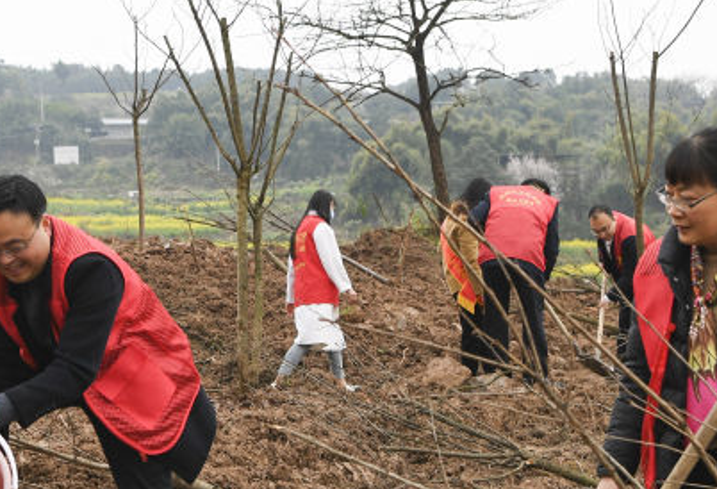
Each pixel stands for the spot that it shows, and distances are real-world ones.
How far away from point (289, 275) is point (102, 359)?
4714mm

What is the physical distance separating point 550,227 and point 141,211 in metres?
4.51

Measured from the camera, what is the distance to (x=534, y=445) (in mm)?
7035

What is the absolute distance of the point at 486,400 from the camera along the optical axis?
7833 mm

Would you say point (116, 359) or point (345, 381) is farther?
point (345, 381)

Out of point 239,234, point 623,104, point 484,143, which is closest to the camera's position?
point 623,104

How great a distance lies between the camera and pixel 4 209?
3.09m

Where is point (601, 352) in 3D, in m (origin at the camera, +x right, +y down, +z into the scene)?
(0.41, 0.19, 2.31)

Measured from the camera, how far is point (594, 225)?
8.00m

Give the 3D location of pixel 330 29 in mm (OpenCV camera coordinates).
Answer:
(-246, -1775, 11065)

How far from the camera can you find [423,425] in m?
5.39

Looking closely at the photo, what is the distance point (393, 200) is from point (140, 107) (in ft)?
35.1

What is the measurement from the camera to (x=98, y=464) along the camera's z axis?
4167 millimetres

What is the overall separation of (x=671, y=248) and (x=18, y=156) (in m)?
21.0

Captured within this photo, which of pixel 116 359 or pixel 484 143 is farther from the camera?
pixel 484 143

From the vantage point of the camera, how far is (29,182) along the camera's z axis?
3259mm

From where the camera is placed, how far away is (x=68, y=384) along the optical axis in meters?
3.21

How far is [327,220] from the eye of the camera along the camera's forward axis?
793 centimetres

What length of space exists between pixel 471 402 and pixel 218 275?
398 centimetres

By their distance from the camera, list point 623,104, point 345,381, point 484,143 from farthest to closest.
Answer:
point 484,143 > point 345,381 > point 623,104

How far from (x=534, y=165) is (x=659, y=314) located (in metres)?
15.7

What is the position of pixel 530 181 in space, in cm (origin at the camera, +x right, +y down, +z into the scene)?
(105, -38, 837)
